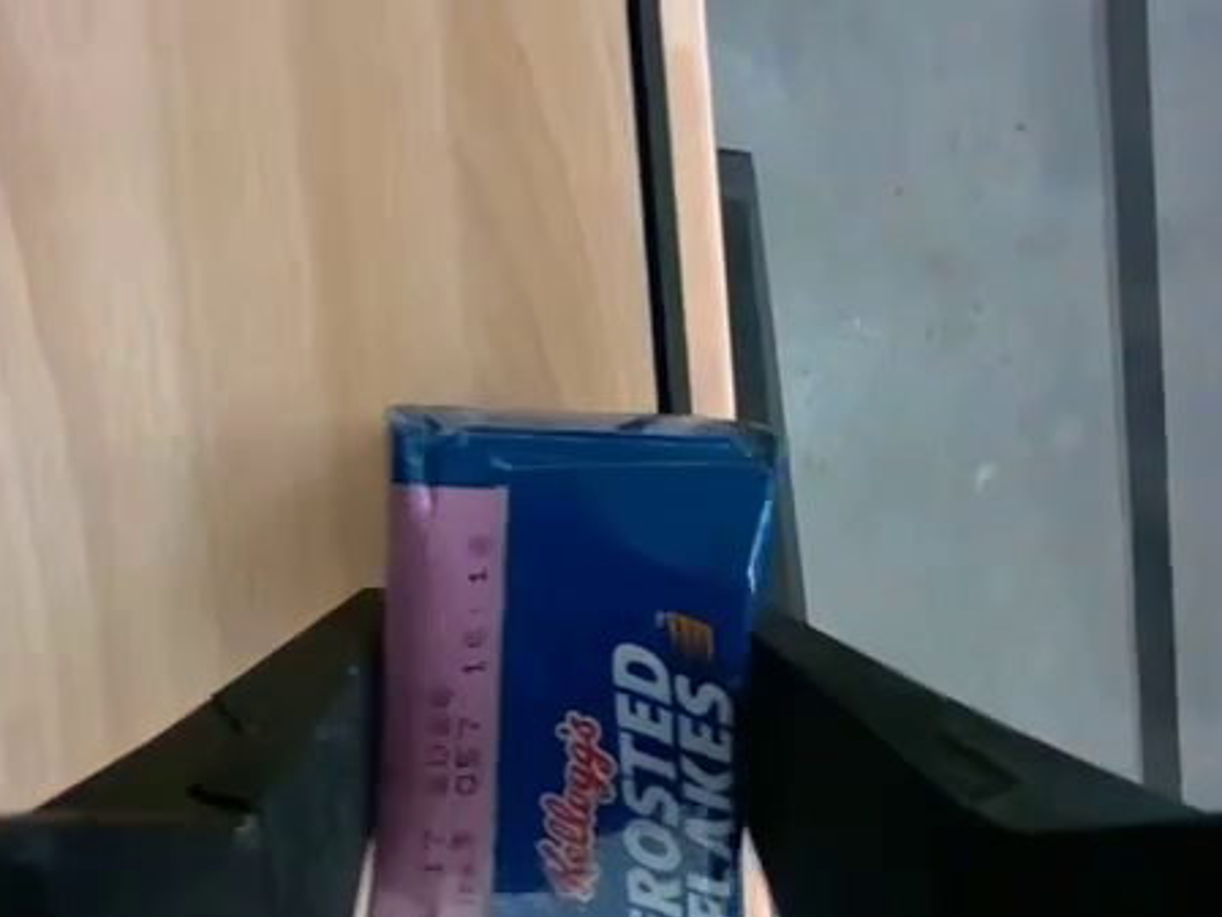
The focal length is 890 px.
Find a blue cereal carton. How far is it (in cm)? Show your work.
Pixel: (583, 521)
Edges: (385, 692), (733, 705)
Span in the image = √((733 - 385)² + (705 - 692)²) = 348 px
Actual span ≈ 3.4 cm
Depth = focal length · actual span / span in the image = 890 · 3.4 / 348 = 8.7 cm
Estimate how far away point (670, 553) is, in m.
0.085
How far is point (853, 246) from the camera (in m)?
1.206
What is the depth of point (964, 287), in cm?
125.0
